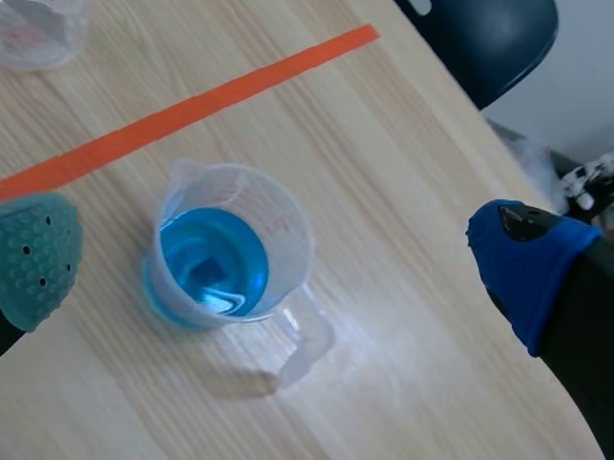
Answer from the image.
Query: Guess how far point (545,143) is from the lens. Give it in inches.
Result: 65.5 inches.
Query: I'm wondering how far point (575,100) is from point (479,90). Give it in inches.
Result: 40.9 inches.
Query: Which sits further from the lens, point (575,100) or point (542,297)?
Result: Point (575,100).
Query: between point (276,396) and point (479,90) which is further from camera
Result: Point (479,90).
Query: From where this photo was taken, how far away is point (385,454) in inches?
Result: 14.7 inches.
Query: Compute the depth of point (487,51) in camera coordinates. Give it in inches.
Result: 24.8 inches.
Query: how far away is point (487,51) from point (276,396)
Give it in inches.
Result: 20.8 inches.
